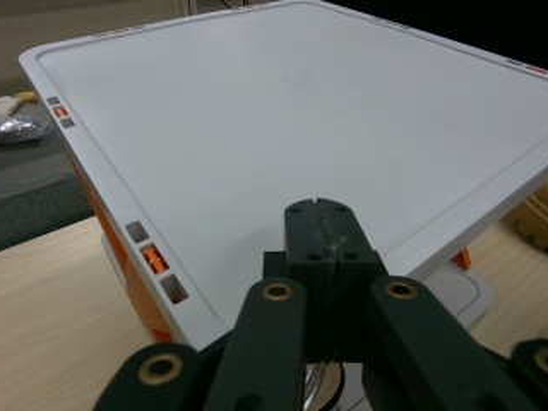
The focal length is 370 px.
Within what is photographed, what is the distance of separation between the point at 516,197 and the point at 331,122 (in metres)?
0.08

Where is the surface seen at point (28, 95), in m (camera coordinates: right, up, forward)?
(-1.199, 0.540, 1.841)

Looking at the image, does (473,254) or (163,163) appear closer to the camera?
(163,163)

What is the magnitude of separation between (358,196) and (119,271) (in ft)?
0.82

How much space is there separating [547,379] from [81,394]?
0.896ft

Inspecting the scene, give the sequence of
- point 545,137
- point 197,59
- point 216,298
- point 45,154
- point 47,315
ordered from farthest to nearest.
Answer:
point 45,154, point 47,315, point 197,59, point 545,137, point 216,298

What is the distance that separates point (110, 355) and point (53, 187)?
133.8 cm

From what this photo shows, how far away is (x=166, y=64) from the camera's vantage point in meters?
0.22

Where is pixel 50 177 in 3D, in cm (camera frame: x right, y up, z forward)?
(-85.4, 10.8, 144.2)

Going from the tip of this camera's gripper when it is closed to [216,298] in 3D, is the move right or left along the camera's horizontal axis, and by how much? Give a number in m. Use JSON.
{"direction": "left", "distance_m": 0.026}

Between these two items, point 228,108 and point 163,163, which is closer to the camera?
point 163,163

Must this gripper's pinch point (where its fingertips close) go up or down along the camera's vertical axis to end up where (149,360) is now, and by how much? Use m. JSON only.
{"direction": "down", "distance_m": 0.017}

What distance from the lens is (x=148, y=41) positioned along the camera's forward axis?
9.74 inches

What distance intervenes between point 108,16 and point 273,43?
49.48 inches

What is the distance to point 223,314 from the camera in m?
0.08

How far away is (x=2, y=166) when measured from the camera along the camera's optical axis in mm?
1489

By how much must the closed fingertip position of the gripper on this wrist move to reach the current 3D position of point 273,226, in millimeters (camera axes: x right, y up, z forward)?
(-13, 2, -10)

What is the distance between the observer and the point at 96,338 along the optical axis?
0.28 m

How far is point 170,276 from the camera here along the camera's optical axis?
0.09 meters

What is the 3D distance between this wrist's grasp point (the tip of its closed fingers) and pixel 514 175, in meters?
0.07

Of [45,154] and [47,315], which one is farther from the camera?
[45,154]

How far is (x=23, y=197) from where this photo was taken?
1.35 metres

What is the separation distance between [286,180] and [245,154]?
27 mm

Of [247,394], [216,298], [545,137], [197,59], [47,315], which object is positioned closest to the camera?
[247,394]

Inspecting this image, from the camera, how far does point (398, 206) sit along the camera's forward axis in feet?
0.37

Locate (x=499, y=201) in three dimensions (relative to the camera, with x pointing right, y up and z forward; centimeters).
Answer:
(6.9, 0.1, 11.1)

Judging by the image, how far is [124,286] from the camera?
0.994 ft
